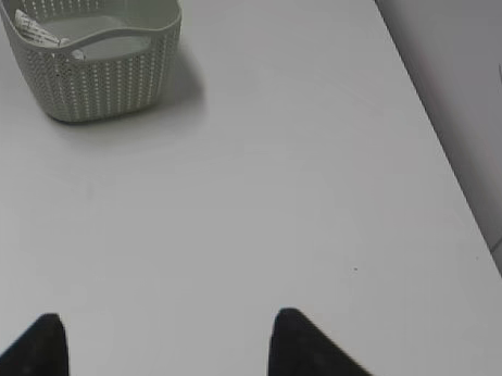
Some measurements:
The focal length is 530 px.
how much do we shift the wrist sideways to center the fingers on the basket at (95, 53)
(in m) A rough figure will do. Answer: 0.06m left
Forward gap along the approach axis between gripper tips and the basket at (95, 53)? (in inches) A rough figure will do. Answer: 15in
